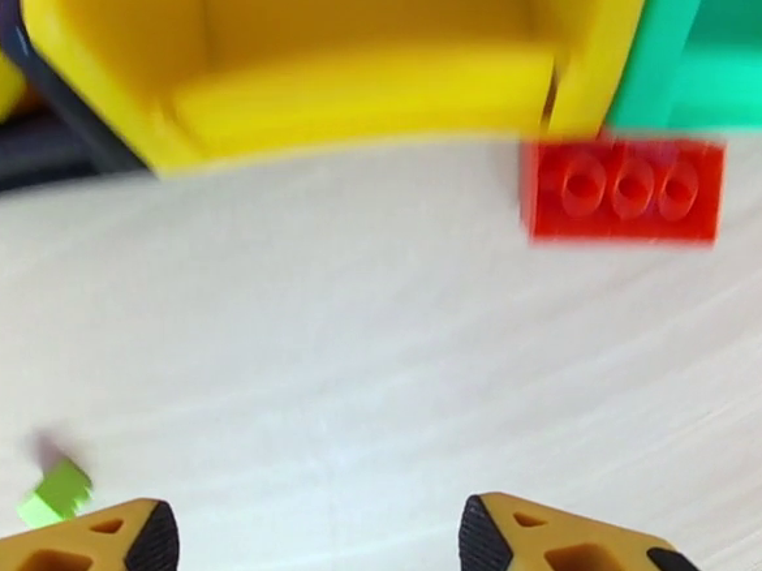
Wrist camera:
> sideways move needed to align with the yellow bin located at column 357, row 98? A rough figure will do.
Right: 9 mm.
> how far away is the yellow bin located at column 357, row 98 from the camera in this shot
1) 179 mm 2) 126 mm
2
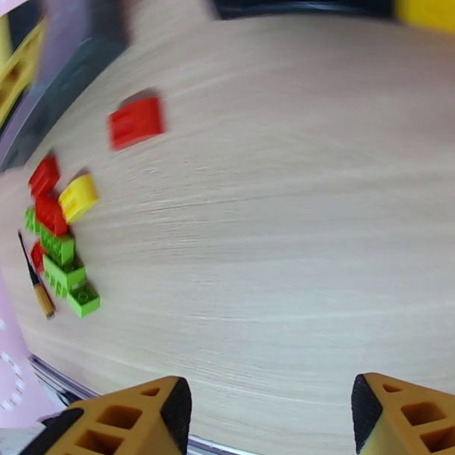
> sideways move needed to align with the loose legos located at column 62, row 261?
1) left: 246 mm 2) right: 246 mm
1
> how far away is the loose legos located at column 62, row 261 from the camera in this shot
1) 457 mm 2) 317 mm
2
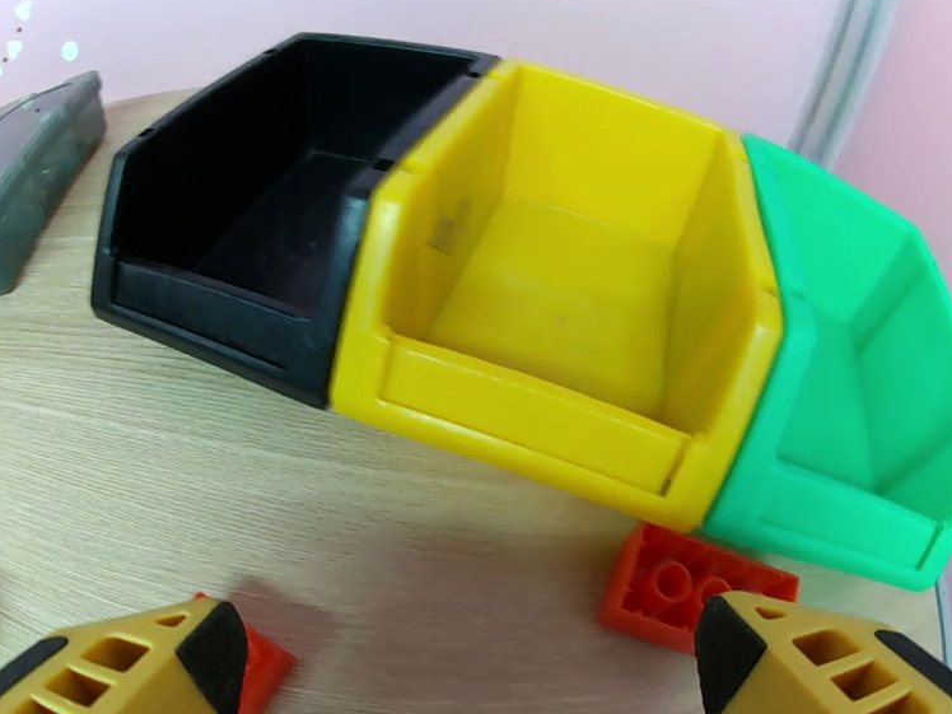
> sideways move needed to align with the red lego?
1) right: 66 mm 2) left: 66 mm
1
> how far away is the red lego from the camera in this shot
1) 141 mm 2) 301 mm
1
